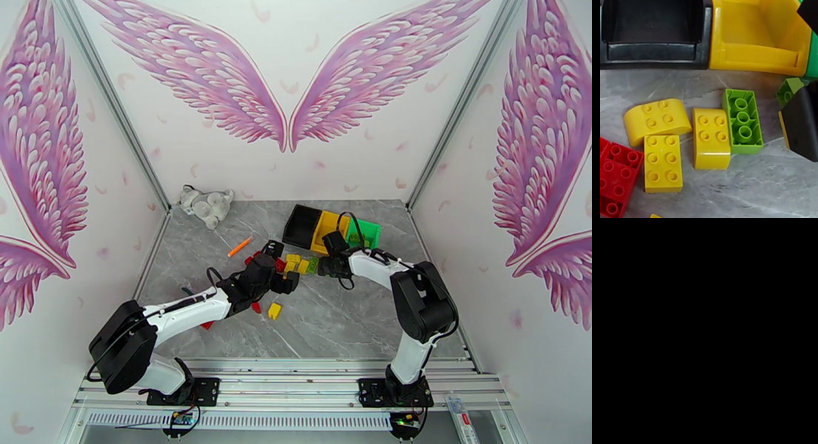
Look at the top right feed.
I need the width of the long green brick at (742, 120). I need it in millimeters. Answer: 31 mm
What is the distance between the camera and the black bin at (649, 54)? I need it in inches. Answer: 10.0 in
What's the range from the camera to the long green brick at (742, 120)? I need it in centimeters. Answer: 26.4 cm
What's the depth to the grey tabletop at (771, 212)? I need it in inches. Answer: 9.4 in
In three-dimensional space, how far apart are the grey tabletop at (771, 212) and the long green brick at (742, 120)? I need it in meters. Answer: 0.096 m
